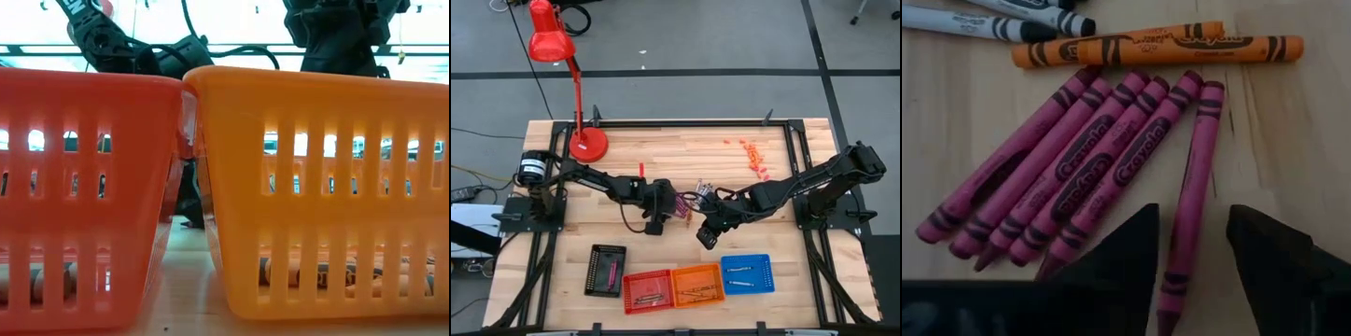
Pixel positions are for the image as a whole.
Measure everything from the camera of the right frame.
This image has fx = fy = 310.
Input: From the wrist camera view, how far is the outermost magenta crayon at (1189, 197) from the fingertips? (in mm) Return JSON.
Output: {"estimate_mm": 10}
